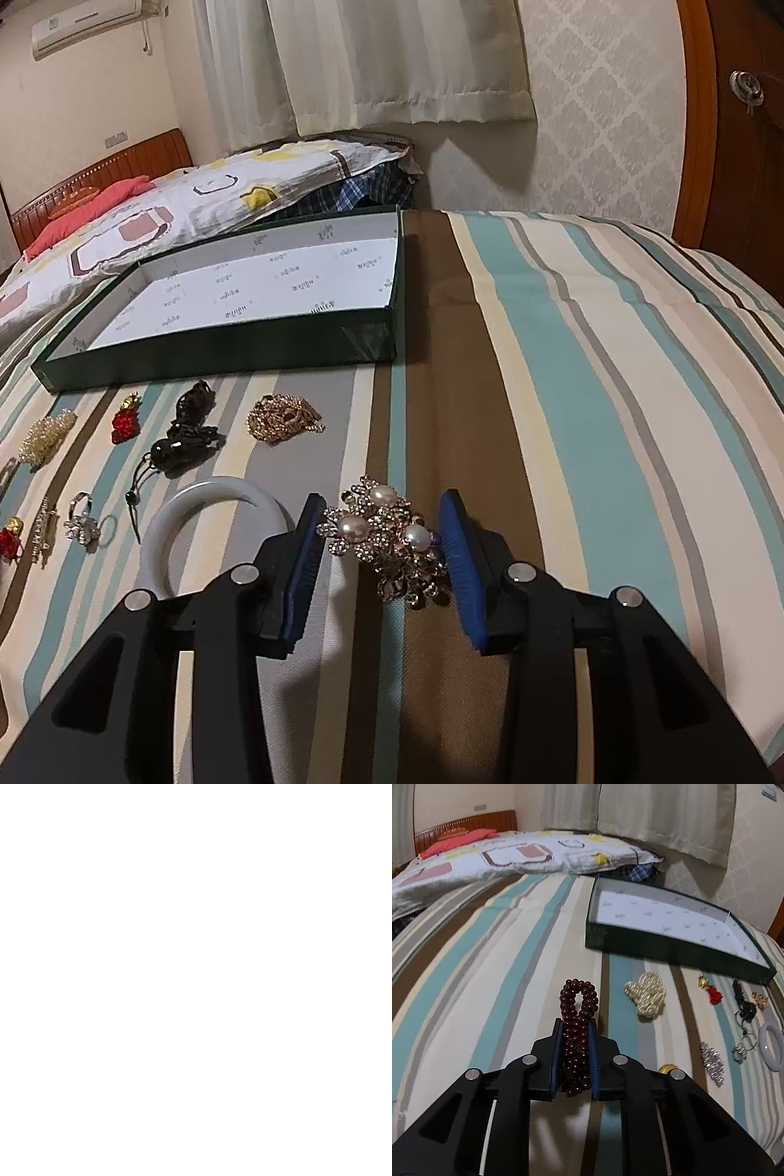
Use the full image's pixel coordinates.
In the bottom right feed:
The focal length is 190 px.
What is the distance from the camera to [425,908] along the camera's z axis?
1.120ft

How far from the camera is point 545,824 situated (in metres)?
1.22

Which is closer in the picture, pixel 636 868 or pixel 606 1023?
pixel 606 1023

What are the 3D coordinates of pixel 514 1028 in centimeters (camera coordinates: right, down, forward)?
(-5.8, 3.8, 13.6)

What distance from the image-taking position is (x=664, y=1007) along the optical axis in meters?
0.17

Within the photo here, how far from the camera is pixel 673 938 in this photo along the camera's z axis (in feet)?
0.61

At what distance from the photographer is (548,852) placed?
58.2 cm

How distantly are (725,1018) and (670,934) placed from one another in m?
0.15

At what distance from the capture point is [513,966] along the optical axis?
18.1 centimetres

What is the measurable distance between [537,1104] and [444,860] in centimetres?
88.4

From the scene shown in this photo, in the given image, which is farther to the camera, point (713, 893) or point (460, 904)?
point (713, 893)

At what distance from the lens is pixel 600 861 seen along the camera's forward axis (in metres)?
0.66

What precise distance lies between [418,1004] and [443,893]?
16.16 inches

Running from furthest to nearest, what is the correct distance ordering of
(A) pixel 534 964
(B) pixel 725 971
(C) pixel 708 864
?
(C) pixel 708 864 → (B) pixel 725 971 → (A) pixel 534 964

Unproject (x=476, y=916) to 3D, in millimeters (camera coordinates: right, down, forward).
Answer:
(-181, -105, 250)

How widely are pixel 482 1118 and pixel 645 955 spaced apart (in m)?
0.21

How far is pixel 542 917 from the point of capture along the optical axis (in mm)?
251
